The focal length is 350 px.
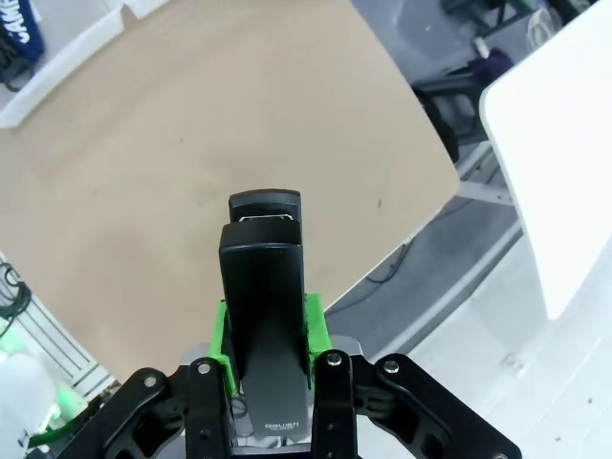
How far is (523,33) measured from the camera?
5.152ft

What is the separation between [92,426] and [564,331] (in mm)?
1633

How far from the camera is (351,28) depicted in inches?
16.62

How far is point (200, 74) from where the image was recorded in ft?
1.250

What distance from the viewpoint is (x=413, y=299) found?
1.638 metres

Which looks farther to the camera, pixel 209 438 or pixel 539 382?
pixel 539 382

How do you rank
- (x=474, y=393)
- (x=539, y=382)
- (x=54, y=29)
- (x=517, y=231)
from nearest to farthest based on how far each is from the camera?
(x=54, y=29), (x=539, y=382), (x=474, y=393), (x=517, y=231)

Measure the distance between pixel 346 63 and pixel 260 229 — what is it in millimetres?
399

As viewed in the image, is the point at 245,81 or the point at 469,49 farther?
the point at 469,49

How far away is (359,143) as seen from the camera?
1.500ft

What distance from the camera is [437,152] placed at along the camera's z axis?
19.60 inches

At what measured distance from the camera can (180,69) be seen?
373 mm

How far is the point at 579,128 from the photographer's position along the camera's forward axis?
0.611 meters

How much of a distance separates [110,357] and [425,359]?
146.0 centimetres

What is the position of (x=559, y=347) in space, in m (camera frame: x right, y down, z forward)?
(1.058, 0.465, 1.126)

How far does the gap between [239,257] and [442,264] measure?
1.701m

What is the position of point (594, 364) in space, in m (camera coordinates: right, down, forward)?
(1.133, 0.506, 0.958)
